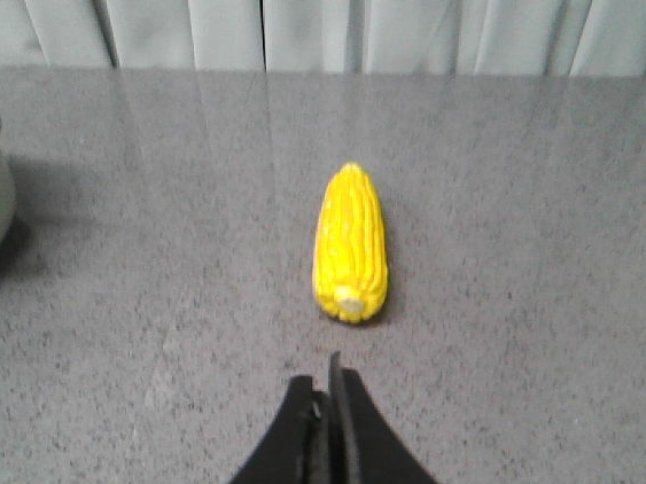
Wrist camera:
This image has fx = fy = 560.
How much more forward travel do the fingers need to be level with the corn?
24.2 cm more.

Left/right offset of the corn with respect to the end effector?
It comes to 1.8 cm right.

